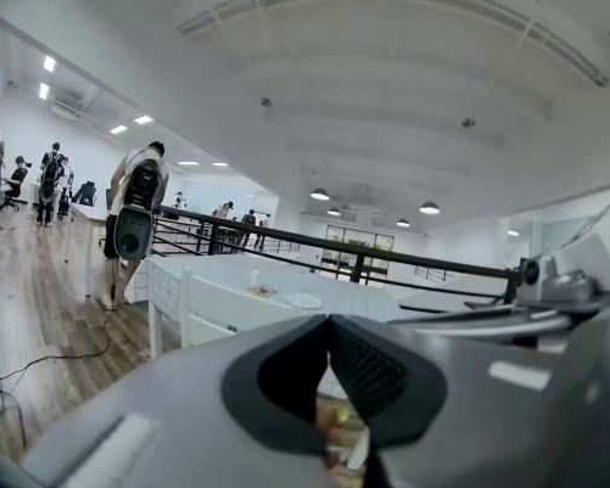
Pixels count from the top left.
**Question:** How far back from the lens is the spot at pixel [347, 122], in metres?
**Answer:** The spot at pixel [347, 122] appears at a camera distance of 2.89 meters.

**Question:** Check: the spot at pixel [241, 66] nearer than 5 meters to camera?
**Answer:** Yes.

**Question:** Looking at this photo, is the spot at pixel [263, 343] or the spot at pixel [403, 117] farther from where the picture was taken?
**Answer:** Of the two, the spot at pixel [263, 343] and the spot at pixel [403, 117], the farther is the spot at pixel [403, 117].

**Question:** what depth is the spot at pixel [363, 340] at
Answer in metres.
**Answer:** The depth of the spot at pixel [363, 340] is 0.08 meters.

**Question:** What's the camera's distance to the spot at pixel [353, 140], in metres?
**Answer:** The spot at pixel [353, 140] appears at a camera distance of 3.36 meters.

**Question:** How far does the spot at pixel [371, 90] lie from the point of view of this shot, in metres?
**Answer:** By my estimate, the spot at pixel [371, 90] is 2.08 meters from the camera.

